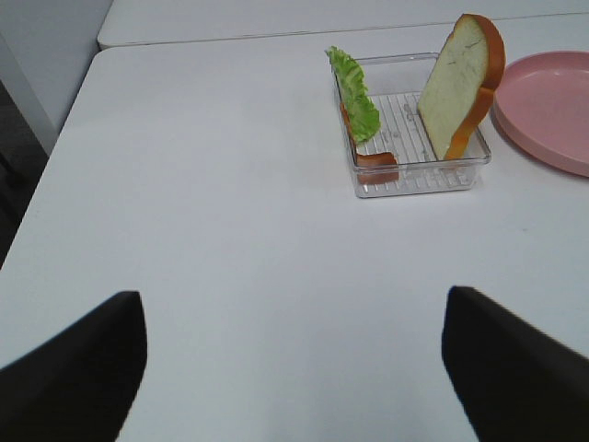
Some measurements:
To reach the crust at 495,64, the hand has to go right.
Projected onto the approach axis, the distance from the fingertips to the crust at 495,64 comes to 13 in.
